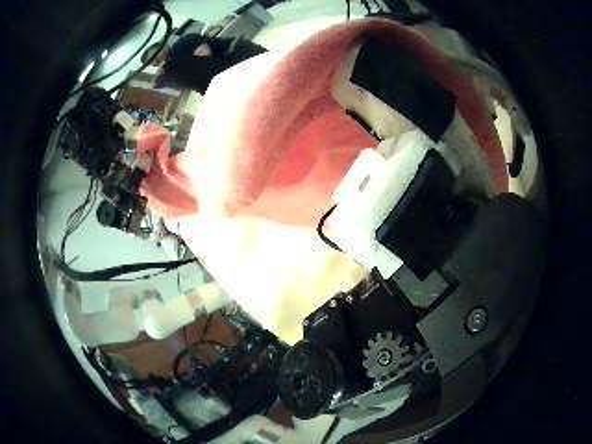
the spot at (x=258, y=222) camera range: 12in
the spot at (x=182, y=278) distance to camera: 61in
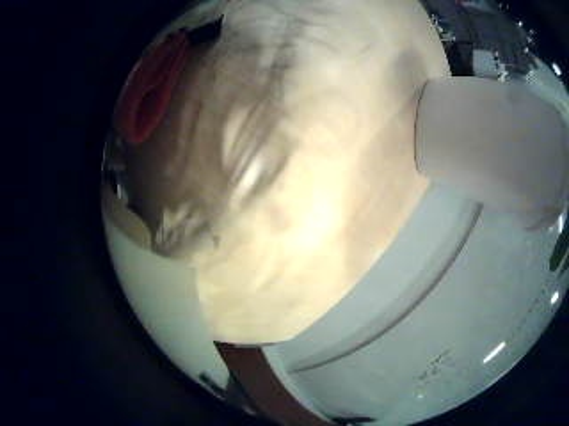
the spot at (x=317, y=174) camera range: 4in
the spot at (x=329, y=233) distance to camera: 5in
